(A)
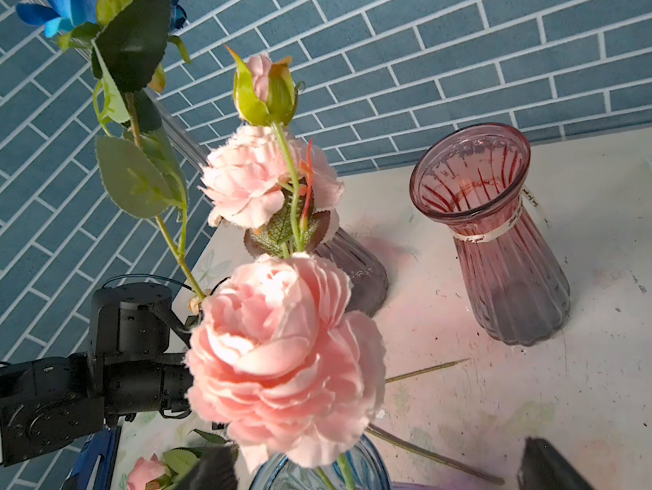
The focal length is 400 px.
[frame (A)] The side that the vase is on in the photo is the right.
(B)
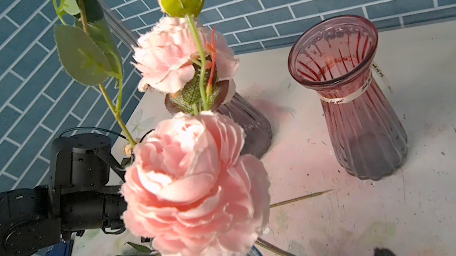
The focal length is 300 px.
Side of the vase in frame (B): right.
